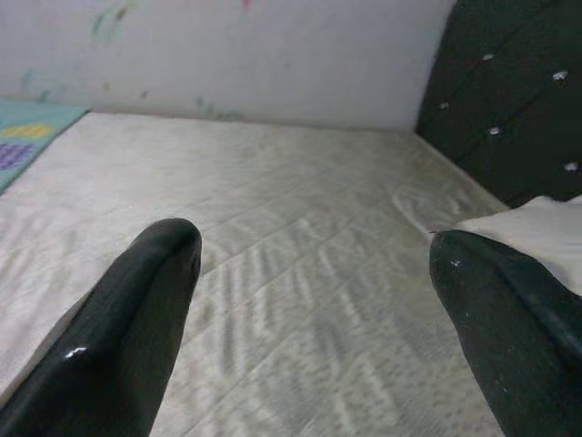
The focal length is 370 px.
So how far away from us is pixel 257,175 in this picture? Pixel 257,175 sits about 961 millimeters away.
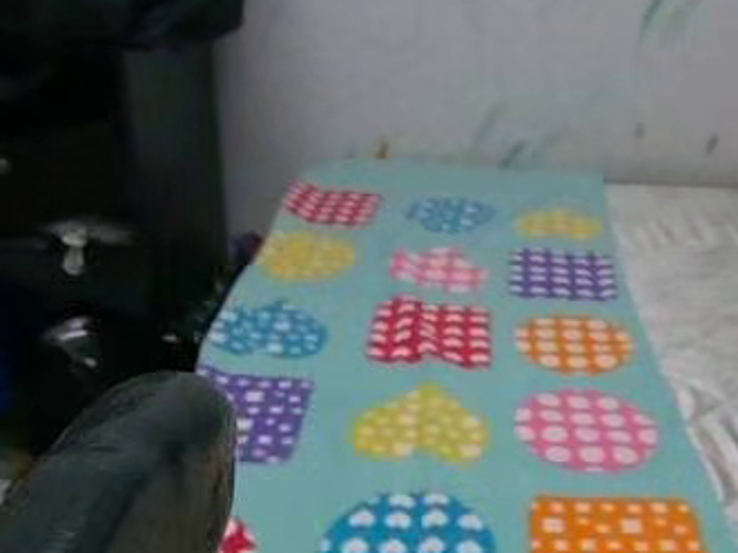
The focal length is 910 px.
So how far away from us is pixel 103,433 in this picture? Pixel 103,433 sits about 83 millimeters away.
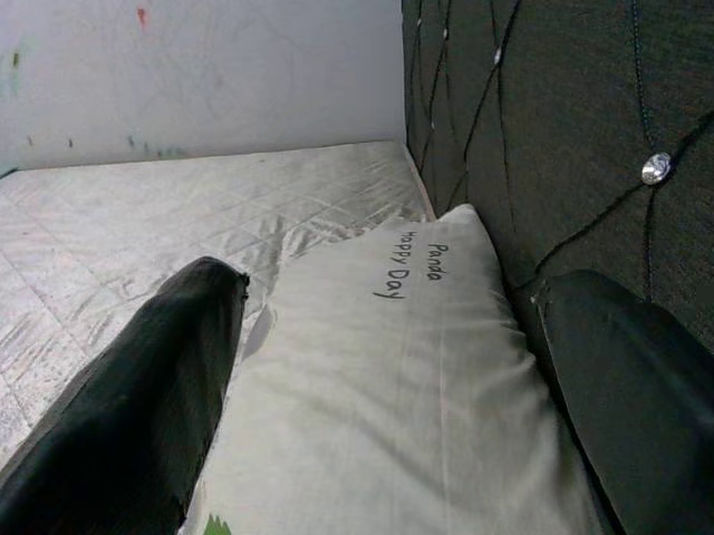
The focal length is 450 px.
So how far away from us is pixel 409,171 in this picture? Pixel 409,171 sits about 1101 millimeters away.
